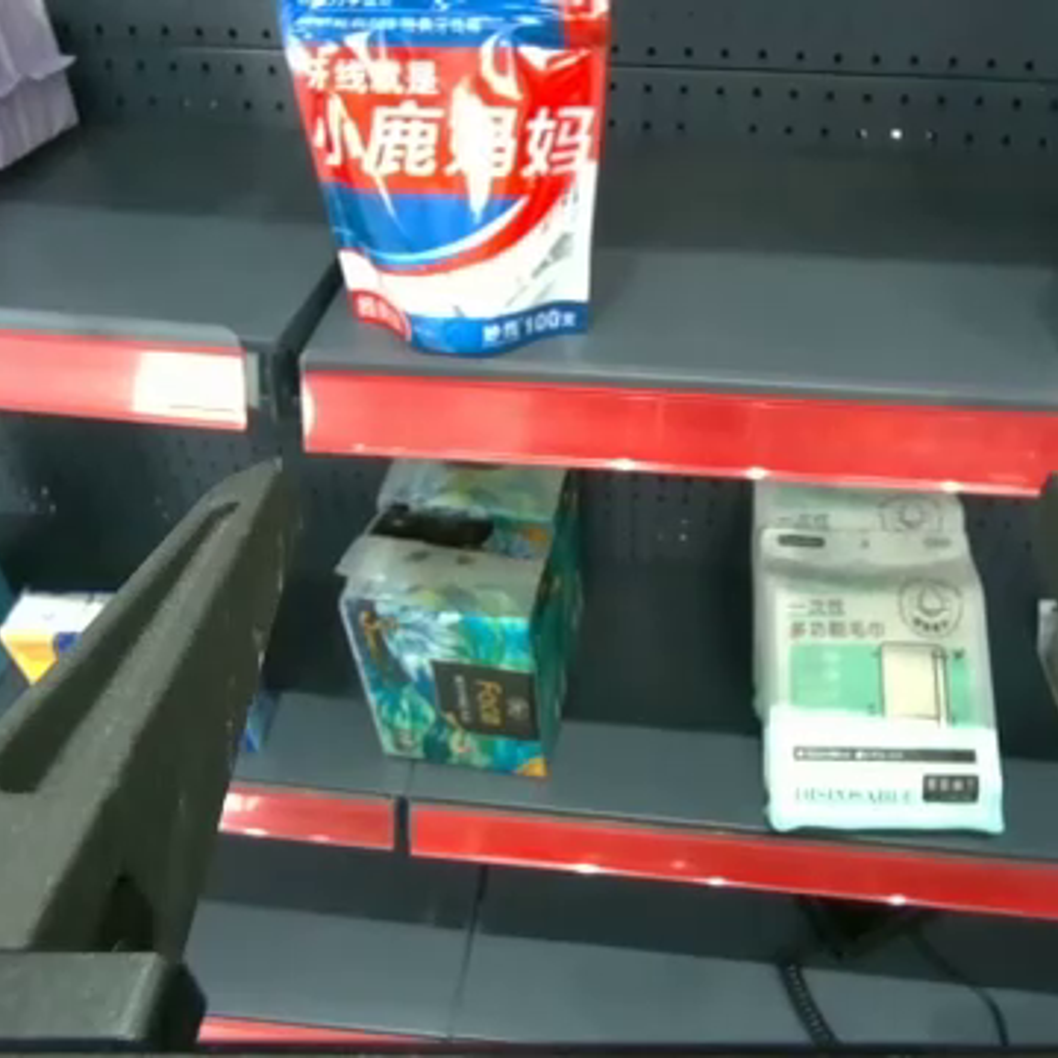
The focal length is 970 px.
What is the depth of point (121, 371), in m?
0.53
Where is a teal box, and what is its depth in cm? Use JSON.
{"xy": [459, 615], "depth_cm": 69.0}
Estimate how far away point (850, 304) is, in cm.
52.9
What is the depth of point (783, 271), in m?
0.56
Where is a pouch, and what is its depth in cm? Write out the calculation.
Pixel: (445, 163)
Edge pixels: (318, 177), (595, 177)
Span in pixels = 595 − 318 = 277 px
True span ≈ 14.1 cm
Distance from the camera = focal length × true span ÷ span in pixels = 970 × 14.1 ÷ 277 = 49.4 cm
